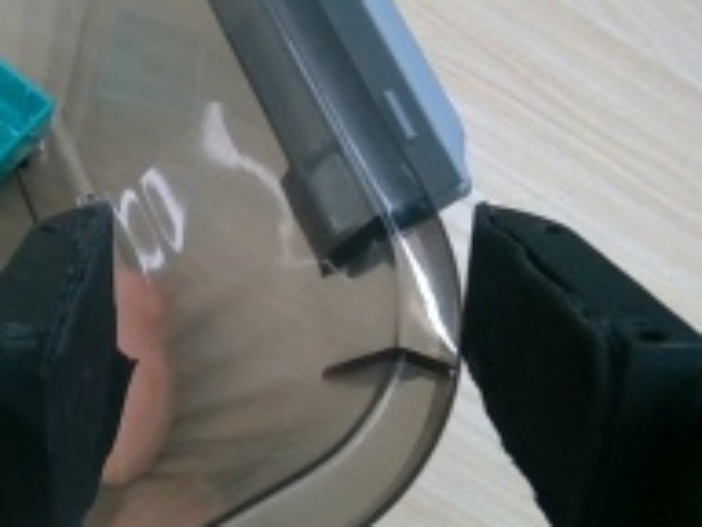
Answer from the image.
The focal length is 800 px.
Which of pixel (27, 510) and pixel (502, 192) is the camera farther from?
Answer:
pixel (502, 192)
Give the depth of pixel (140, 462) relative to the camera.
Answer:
approximately 21.3 cm
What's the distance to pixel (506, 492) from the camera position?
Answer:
approximately 26.1 cm
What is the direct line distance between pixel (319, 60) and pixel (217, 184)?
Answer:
approximately 4.8 cm
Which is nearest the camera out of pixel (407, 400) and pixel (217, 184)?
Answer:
pixel (407, 400)
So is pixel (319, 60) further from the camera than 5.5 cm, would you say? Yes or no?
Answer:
yes
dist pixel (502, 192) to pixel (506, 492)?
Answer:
approximately 10.2 cm
